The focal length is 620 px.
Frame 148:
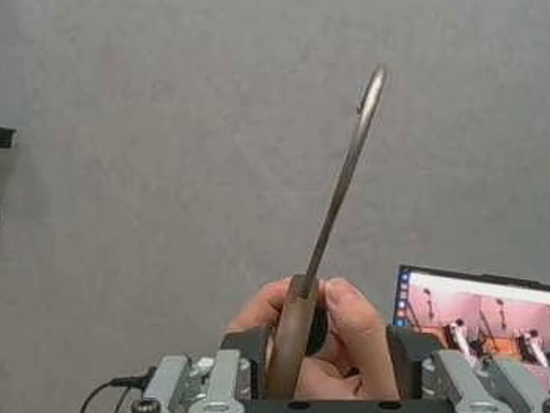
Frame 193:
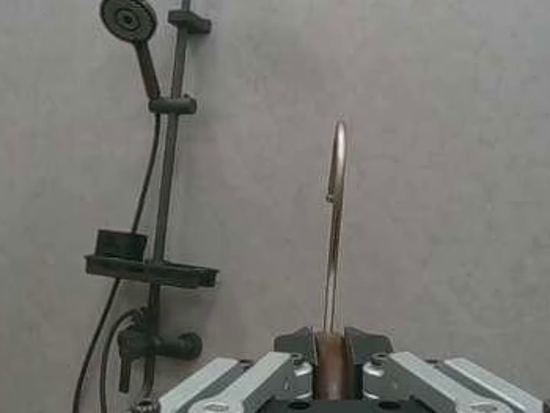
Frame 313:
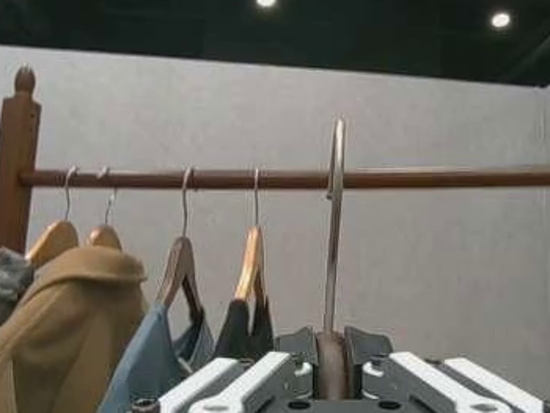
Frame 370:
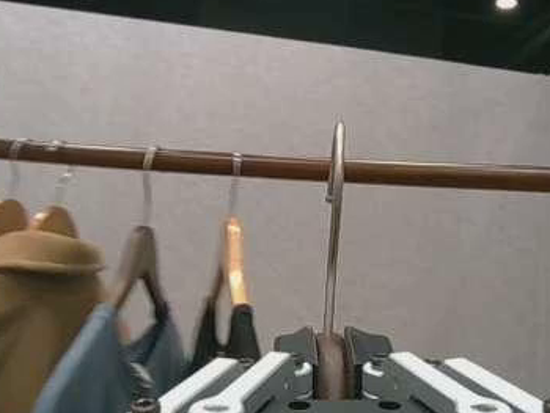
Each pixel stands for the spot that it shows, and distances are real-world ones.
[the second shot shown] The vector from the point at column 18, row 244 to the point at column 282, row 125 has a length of 76.8 centimetres.
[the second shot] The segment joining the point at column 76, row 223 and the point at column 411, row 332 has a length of 84.3 centimetres.
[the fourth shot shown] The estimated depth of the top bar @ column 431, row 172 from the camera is 56.8 centimetres.
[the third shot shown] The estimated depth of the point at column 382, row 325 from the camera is 228.9 centimetres.
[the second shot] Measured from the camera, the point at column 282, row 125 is 132.8 centimetres away.
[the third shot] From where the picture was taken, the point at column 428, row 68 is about 590.7 centimetres away.
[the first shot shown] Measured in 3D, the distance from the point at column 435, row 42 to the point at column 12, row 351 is 104.0 centimetres.
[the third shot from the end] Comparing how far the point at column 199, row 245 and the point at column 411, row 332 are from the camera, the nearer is the point at column 411, row 332.
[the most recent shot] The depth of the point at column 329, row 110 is 227.4 centimetres.
